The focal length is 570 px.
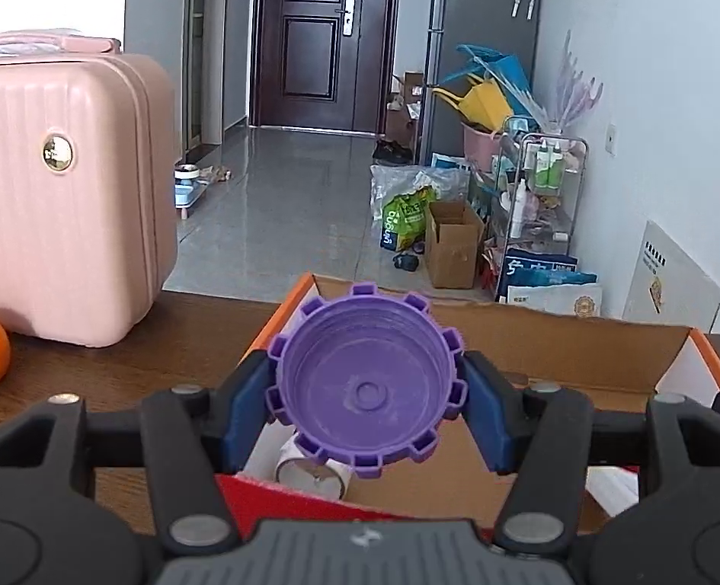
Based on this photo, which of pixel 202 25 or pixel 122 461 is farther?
pixel 202 25

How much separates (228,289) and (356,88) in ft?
9.325

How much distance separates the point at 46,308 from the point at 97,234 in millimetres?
91

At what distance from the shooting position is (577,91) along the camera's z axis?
6.421ft

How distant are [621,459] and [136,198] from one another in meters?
0.394

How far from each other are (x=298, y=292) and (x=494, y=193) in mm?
1918

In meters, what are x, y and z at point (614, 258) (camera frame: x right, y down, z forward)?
(0.756, -0.087, 1.579)

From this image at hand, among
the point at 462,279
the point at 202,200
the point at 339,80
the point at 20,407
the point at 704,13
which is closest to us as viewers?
the point at 20,407

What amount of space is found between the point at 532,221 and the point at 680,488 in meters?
1.968

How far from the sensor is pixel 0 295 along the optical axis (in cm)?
41.3

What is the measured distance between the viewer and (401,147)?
12.606ft

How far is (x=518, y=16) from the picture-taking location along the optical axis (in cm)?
255.5

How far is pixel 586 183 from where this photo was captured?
1858 mm

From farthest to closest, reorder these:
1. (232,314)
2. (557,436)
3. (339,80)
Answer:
(339,80), (232,314), (557,436)

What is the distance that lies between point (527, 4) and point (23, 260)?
278.5 centimetres

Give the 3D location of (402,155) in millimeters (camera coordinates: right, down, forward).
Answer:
(279, -889, 3640)

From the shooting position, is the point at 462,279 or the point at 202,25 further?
the point at 202,25

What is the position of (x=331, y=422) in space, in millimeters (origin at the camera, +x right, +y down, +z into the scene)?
(-7, 32, 139)

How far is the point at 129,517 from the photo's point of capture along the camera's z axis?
305 mm

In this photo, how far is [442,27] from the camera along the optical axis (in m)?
2.627

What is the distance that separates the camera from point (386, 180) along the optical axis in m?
2.703

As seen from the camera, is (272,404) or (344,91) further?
(344,91)

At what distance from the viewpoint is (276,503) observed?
26.1 centimetres
